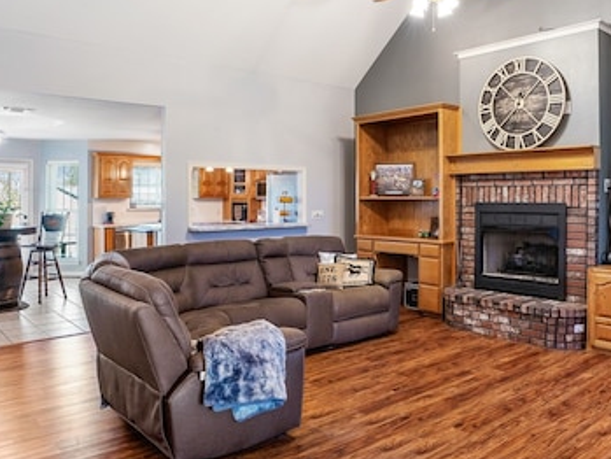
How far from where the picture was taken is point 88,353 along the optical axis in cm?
521

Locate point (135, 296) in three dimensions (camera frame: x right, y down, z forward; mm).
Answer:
(-900, 358, 3035)

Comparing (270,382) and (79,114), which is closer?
(270,382)

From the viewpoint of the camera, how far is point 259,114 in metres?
6.93

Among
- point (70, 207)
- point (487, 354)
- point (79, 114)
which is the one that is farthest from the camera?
point (70, 207)

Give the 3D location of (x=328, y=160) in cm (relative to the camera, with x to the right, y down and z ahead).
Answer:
(33, -96, 763)

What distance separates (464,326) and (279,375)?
10.6 feet

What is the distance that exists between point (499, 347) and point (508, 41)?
311cm

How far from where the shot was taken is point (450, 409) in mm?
3636

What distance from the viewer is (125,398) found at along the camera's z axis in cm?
336

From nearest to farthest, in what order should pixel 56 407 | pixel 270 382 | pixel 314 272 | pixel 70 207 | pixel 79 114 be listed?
pixel 270 382
pixel 56 407
pixel 314 272
pixel 79 114
pixel 70 207

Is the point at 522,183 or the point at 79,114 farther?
the point at 79,114

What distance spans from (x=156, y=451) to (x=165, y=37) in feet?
14.2

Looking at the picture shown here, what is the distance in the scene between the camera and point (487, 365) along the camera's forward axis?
15.0ft

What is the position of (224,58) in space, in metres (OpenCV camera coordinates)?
(-0.93, -2.00, 6.49)

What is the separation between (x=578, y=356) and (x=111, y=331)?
3906 mm

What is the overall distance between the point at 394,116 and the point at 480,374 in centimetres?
343

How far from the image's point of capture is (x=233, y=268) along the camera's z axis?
532 centimetres

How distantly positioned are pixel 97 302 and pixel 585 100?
4537mm

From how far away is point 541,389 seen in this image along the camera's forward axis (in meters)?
3.96

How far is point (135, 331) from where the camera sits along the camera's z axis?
2916 millimetres

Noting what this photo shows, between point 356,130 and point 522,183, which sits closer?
point 522,183

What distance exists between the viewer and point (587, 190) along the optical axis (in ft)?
16.8
